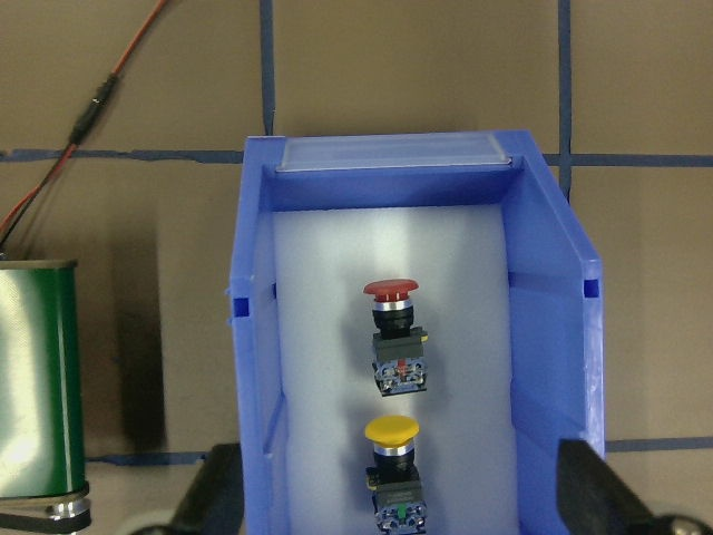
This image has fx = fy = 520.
Of the point at 408,51 and the point at 592,368, which has the smaller depth?
The point at 592,368
Quick one: depth of the point at 343,427, in millimetres?
391mm
Determine whether the point at 540,448 is located at a distance greater than 740mm from the camera.
Nope
At what distance from the camera does the point at 683,314 appear, in millimetres?
433mm
Could you estimate how far the point at 397,475 is from the camera, in millimetres?
362mm
How far is the point at 540,448 away from the point at 189,436, in millimetres?
265mm
Need depth of the point at 189,436 from the camera. Answer in millimetres.
411mm
